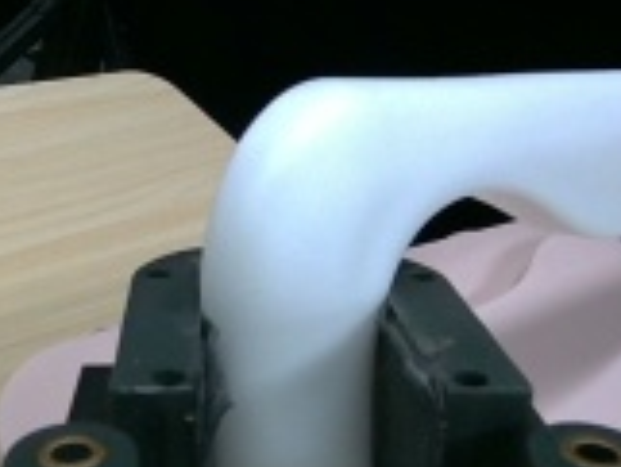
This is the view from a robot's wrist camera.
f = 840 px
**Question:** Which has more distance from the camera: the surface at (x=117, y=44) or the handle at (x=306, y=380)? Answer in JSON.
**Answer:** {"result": "surface at (x=117, y=44)"}

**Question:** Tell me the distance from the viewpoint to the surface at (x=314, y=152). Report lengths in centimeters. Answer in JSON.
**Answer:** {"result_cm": 8.9}

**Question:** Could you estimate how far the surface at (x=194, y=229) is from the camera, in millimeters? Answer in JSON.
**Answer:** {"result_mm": 441}

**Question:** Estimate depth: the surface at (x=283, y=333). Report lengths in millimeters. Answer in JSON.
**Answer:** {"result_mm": 90}

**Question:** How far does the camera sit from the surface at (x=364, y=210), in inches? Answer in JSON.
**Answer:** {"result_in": 3.6}

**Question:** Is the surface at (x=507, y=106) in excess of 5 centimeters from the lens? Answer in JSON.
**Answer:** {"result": true}

